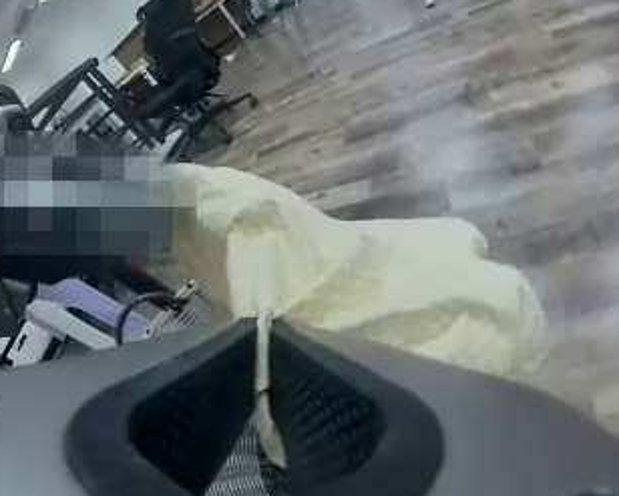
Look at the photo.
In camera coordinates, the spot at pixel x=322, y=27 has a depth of 2.15 metres.
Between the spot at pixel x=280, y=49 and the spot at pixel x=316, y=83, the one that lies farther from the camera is the spot at pixel x=280, y=49.
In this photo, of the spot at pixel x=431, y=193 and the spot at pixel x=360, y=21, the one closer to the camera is the spot at pixel x=431, y=193.
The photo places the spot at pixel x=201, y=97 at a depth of 1.73 metres.
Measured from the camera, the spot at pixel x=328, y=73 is 1.55 metres away.
